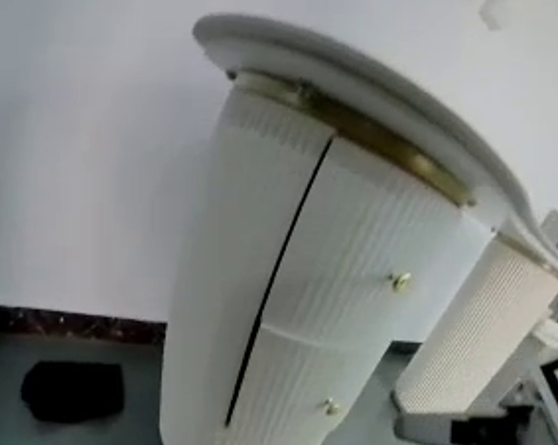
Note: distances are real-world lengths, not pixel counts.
How distant is pixel (549,125) from pixel (190,231)? No need to be exact.
approximately 1.42 m
If I'm looking through this camera, how far away is pixel (284,312)? No need to be exact.
approximately 0.36 m
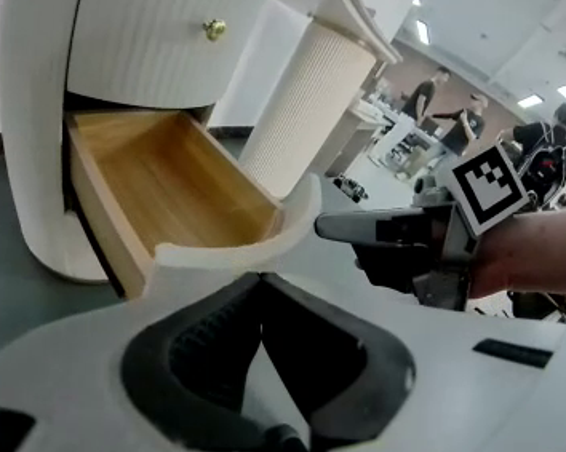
How distant is pixel (342,74) from pixel (275,176)? No need to be exact.
approximately 0.49 m
If I'm looking through this camera, how far away is pixel (416,128)? No need to be exact.
approximately 3.41 m
